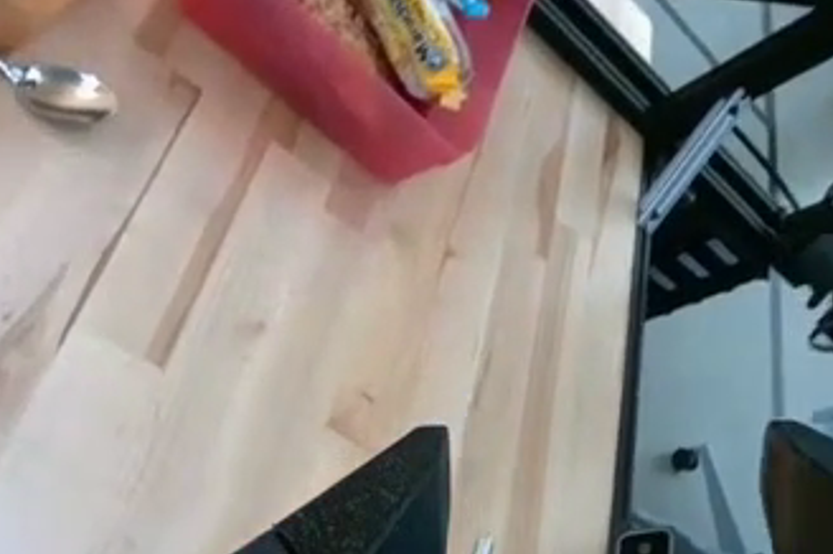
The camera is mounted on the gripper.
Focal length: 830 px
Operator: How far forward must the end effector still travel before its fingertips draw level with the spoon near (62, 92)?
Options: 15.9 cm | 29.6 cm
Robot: 29.6 cm
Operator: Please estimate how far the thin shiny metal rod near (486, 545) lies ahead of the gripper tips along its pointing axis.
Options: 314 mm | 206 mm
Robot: 314 mm
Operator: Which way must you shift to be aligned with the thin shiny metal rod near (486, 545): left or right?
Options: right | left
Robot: left
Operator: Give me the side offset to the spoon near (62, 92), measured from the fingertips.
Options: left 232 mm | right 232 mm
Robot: left 232 mm
